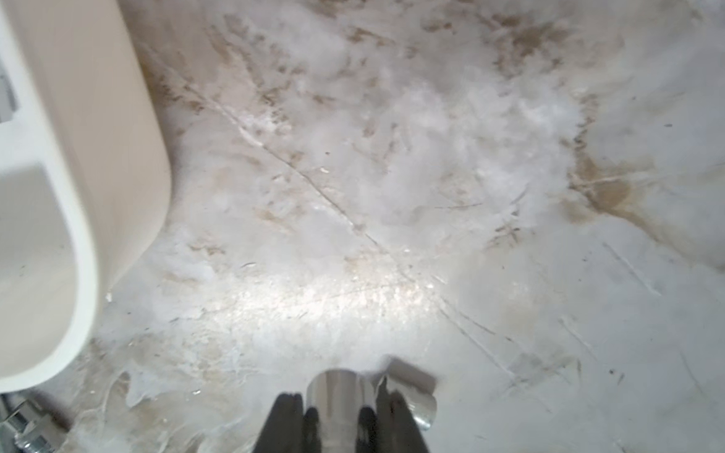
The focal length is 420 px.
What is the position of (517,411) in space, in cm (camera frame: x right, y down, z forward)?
(6.8, 7.6, 19.9)

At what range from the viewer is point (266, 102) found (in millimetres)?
151

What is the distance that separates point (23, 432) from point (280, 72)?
8.76 inches

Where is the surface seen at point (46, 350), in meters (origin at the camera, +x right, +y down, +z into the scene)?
(-0.095, 0.034, 0.124)

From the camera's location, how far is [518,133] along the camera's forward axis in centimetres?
14.9

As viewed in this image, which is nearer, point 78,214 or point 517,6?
point 78,214

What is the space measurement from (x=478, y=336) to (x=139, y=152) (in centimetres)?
14.8

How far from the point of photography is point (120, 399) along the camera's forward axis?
221mm

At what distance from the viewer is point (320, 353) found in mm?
196

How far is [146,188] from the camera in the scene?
0.444ft

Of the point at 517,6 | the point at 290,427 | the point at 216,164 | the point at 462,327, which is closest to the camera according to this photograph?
the point at 290,427

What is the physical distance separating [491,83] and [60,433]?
0.271 m

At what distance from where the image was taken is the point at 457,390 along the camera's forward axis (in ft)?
0.648

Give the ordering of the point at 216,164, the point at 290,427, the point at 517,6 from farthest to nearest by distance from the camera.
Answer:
1. the point at 216,164
2. the point at 517,6
3. the point at 290,427

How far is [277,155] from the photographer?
0.524 ft

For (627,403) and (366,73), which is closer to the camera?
(366,73)

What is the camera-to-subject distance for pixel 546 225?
0.162 meters

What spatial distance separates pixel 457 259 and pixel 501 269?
18mm

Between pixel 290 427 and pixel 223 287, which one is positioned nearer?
pixel 290 427

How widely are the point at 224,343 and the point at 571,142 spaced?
16.8cm

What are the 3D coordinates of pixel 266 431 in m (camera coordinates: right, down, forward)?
(-0.019, 0.036, 0.084)

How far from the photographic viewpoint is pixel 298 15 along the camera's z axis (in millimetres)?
138

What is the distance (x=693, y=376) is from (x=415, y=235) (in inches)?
4.94
